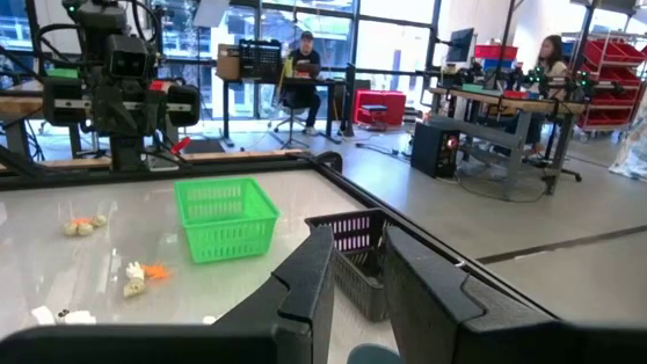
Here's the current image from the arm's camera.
the spot at (186, 22) z distance from camera - 2.85 meters
the spot at (640, 311) camera range - 1.70 meters
the spot at (423, 140) depth estimate - 3.43 meters
camera range to the spot at (314, 53) - 3.38 meters
lens-to-spot at (411, 183) distance - 3.02 meters
